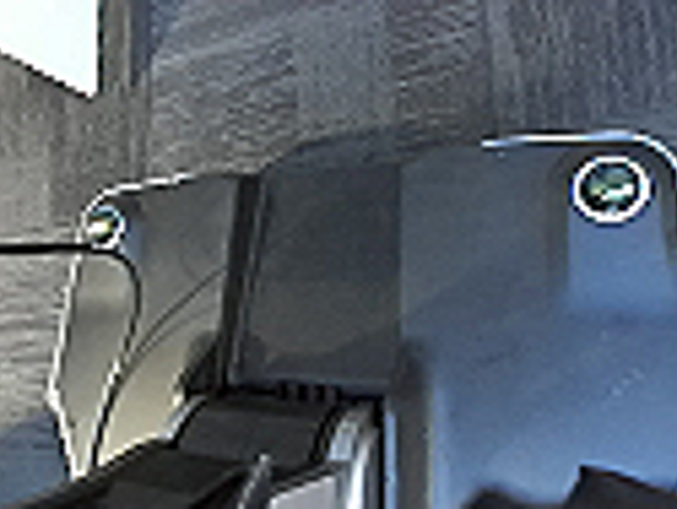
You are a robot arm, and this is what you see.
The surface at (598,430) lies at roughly 34.6 cm from the camera.
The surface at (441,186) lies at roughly 41.1 cm from the camera.
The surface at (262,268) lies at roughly 46.9 cm from the camera.
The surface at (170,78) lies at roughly 90.7 cm from the camera.
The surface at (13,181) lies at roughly 104.4 cm from the camera.
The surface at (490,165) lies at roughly 39.8 cm from the camera.
